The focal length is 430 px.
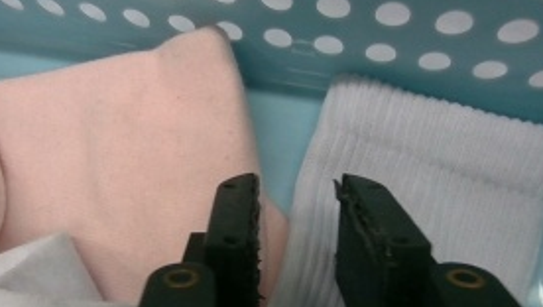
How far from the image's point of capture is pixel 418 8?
0.106m

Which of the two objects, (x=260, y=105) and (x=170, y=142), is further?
(x=260, y=105)

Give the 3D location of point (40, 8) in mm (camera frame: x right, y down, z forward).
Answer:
(-75, -47, 139)

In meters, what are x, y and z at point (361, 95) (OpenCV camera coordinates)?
(0.027, -0.017, 0.129)

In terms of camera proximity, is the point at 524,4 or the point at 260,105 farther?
the point at 260,105

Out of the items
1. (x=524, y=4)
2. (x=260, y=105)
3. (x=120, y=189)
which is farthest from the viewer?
(x=260, y=105)

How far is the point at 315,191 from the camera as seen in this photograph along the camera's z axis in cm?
11.2

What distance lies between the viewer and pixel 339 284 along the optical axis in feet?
0.308

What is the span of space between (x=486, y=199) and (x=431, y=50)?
0.145 feet

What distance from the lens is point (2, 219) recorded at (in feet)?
0.386

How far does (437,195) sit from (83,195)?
10.1 cm

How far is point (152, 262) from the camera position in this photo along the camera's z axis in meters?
0.112

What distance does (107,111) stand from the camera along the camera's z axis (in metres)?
0.129

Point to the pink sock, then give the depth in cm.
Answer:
(122,174), 12.2 cm

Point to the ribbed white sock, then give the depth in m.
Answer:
(437, 174), 0.123 m

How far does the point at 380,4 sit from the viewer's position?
0.107 meters

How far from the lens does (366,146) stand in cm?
12.7

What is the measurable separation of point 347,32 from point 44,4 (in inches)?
3.78

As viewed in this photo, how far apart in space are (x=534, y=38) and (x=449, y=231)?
0.052 meters
